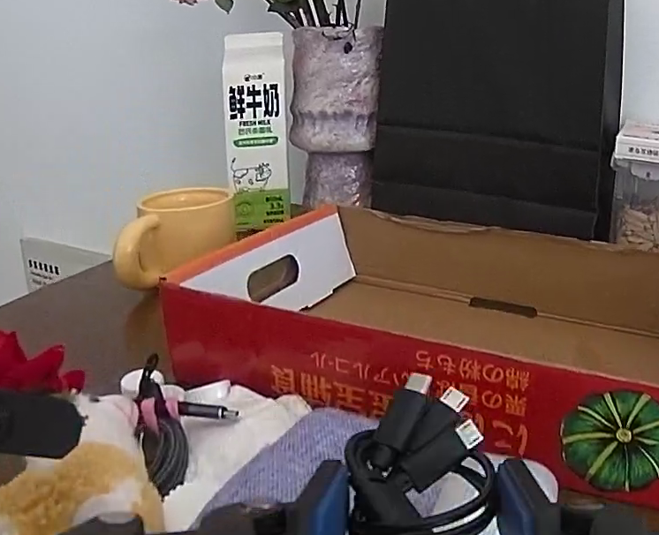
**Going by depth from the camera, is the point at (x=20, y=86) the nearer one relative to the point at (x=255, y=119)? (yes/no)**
no

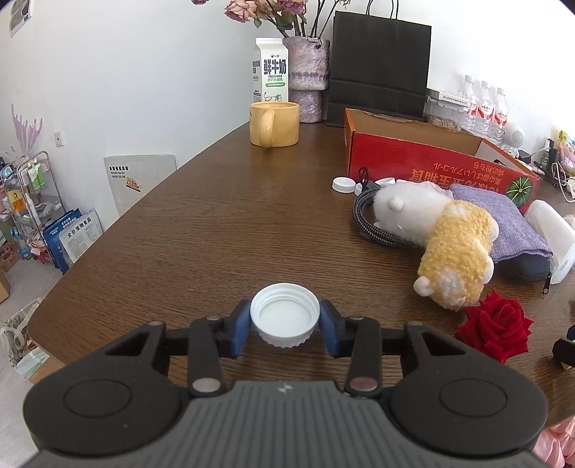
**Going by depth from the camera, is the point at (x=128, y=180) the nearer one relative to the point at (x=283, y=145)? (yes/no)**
no

